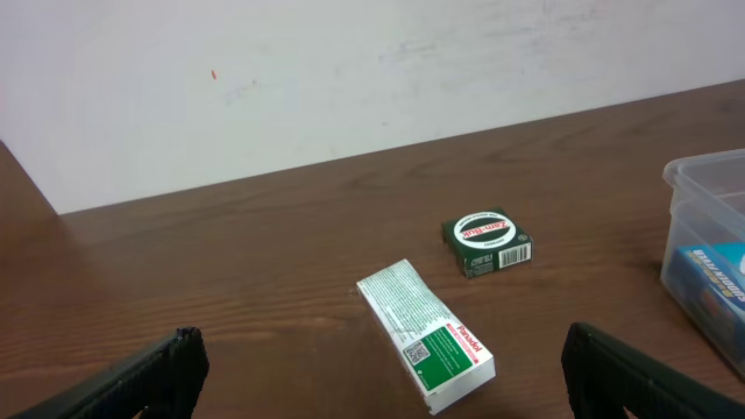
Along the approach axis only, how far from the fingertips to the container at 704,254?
14.1 centimetres.
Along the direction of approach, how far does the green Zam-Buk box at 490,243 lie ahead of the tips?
21.7 centimetres.
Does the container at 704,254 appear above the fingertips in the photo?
Yes.
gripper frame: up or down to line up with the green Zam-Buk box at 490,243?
Down.
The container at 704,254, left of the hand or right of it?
Right.
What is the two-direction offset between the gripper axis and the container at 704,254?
22.1 centimetres right, 6.4 centimetres down.
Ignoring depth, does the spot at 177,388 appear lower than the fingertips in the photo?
Yes.
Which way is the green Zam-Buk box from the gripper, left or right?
Right.
